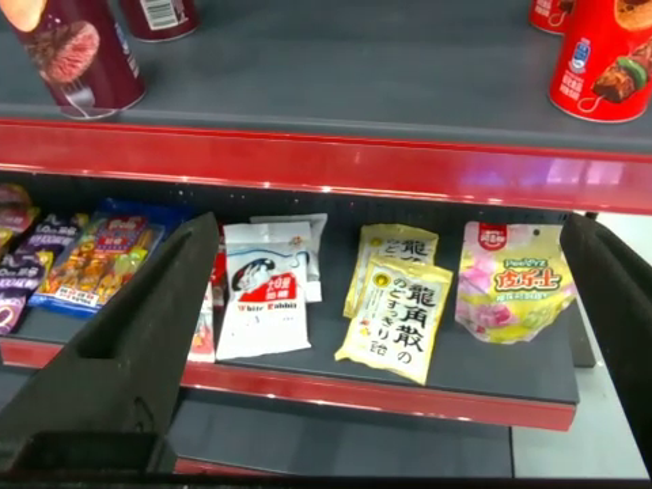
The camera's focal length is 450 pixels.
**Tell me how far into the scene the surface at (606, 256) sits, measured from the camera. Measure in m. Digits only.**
0.102

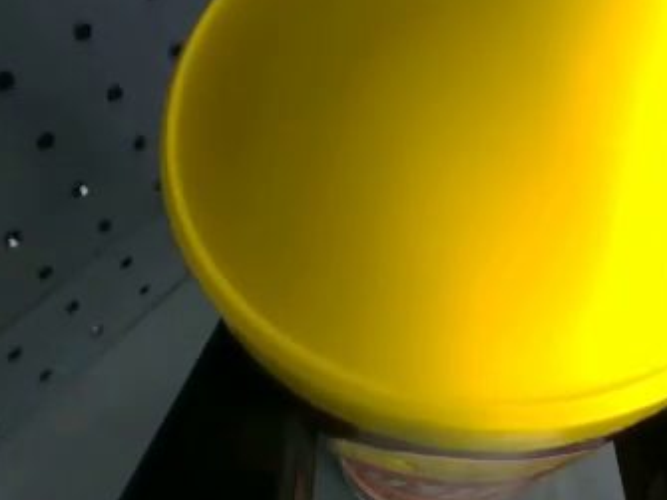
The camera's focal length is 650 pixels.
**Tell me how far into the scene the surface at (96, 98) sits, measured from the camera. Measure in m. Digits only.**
0.211

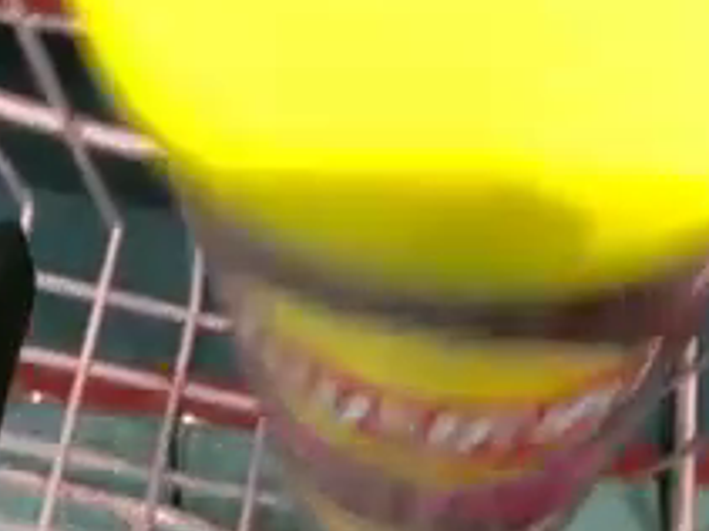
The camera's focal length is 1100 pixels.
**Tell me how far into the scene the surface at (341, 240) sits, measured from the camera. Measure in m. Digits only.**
0.083

